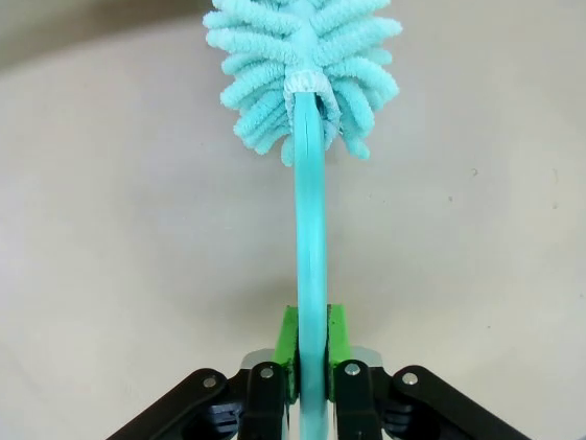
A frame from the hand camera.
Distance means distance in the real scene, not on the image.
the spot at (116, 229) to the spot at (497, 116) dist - 10.9 in.
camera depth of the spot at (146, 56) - 8.7 in.
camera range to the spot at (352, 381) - 3.9 in.
